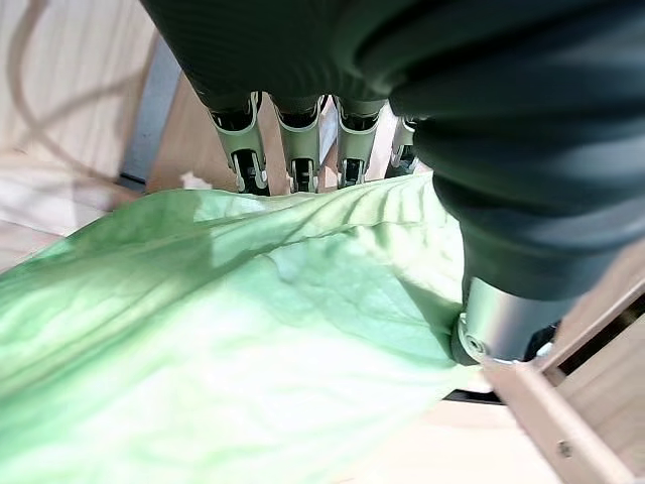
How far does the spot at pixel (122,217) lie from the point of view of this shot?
Looks like 4.5 in.

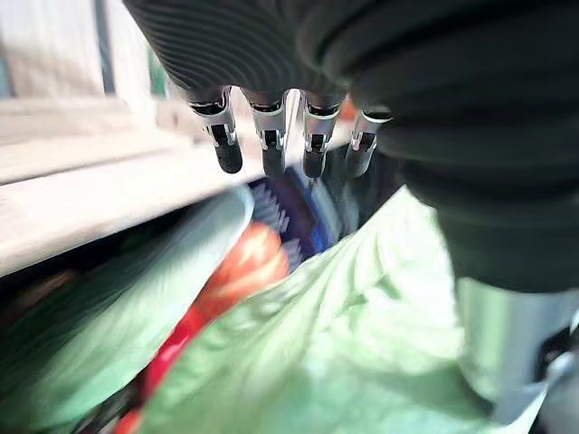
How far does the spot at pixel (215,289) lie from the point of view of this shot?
Looks like 16.6 in.

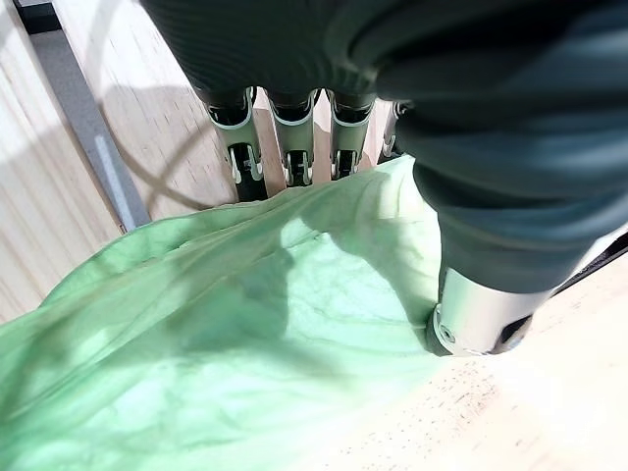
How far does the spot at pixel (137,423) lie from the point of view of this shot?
Looks like 3.5 in.

